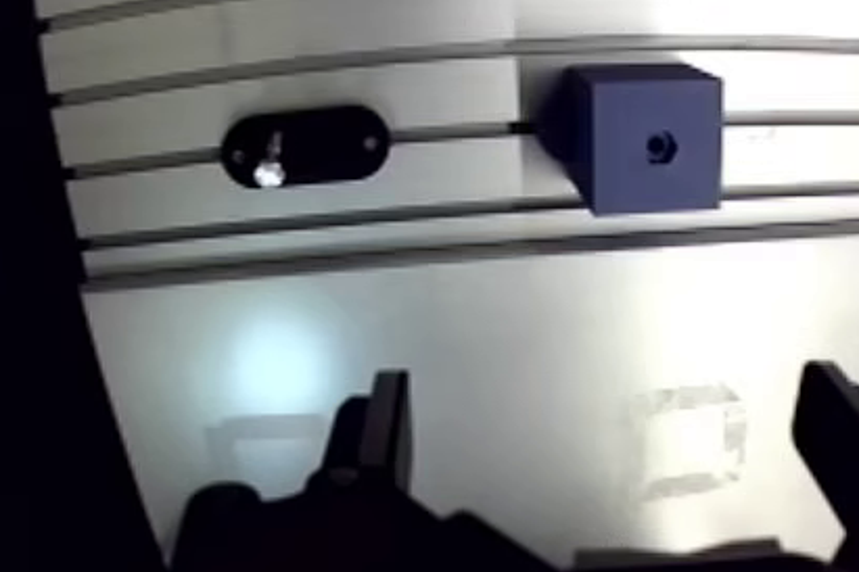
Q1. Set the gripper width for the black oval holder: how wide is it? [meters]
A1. 0.046m.

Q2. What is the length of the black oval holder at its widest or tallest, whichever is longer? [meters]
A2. 0.107m.

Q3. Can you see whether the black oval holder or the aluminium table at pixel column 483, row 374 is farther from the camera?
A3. The aluminium table.

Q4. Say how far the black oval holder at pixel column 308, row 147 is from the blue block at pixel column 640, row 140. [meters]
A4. 0.194m.

